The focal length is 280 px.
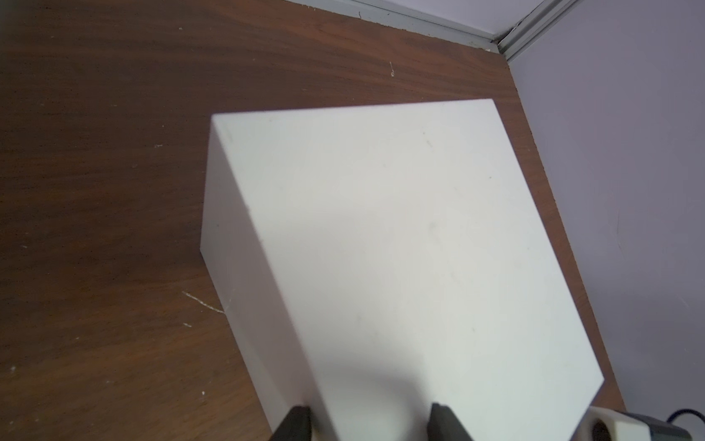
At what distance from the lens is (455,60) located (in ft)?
1.492

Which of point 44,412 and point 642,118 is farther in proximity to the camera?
point 642,118

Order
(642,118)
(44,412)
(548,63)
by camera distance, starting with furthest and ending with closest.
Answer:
(548,63) > (642,118) > (44,412)

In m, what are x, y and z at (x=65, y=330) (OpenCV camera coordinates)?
(-0.161, 0.058, 0.161)

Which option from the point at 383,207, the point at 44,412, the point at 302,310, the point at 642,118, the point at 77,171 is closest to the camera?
the point at 302,310

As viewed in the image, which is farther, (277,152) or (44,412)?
(44,412)

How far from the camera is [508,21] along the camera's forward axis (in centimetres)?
52.2

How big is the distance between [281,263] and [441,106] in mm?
109

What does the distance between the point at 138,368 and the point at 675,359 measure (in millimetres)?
715

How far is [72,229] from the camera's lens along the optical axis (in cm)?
17.7

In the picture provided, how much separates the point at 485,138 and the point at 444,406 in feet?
0.421

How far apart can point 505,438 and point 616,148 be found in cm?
55.2

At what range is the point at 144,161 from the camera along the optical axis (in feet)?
0.676

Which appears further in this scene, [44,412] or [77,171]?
[77,171]

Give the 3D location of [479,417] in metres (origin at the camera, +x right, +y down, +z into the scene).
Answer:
(0.050, 0.072, 0.101)

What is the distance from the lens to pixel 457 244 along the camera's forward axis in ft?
0.400

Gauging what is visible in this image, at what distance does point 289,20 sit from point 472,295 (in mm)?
314

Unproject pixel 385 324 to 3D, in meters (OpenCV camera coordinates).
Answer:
(0.011, 0.034, 0.093)

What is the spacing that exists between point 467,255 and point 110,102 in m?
0.248

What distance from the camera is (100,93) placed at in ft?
0.679

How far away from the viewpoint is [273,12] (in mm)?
302

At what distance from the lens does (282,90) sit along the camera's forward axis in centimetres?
28.1

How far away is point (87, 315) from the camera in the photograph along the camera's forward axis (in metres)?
0.167
